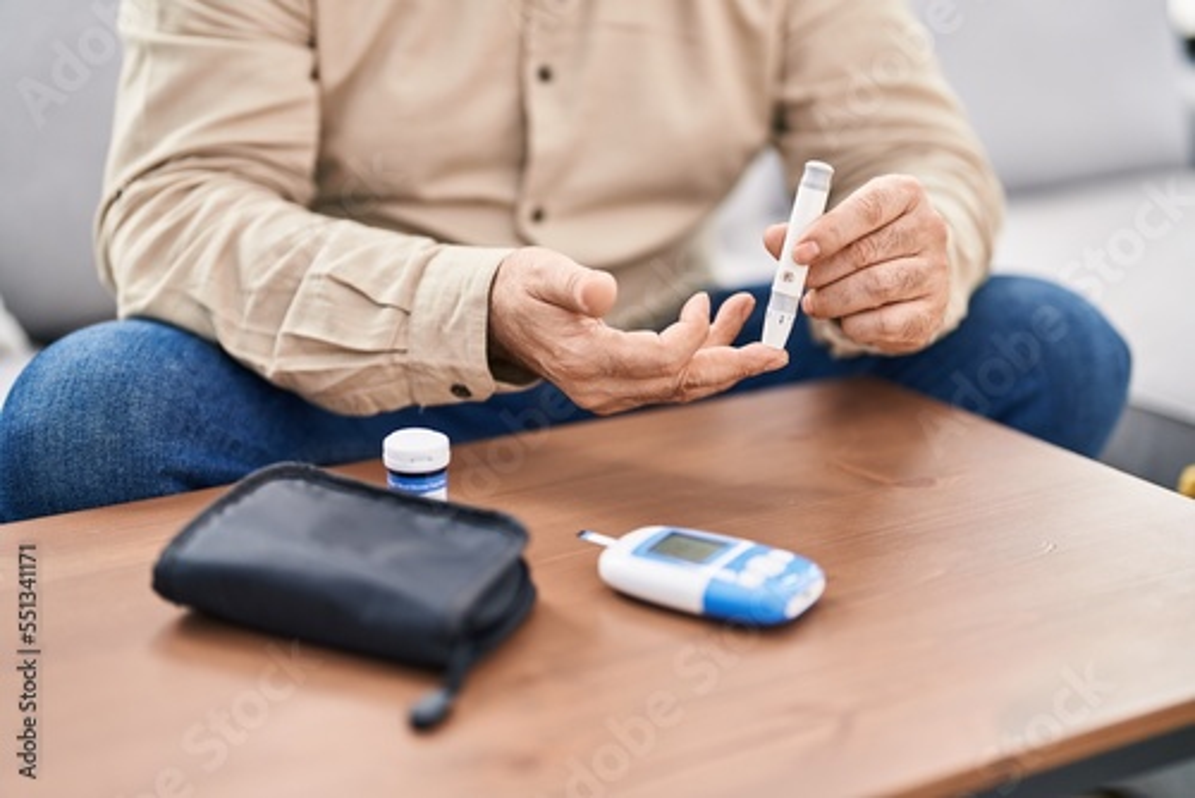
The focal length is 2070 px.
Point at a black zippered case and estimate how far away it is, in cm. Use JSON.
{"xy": [354, 569], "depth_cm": 87.4}
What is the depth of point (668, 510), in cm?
101.5
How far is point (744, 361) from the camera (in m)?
1.028
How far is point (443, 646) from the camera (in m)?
0.850
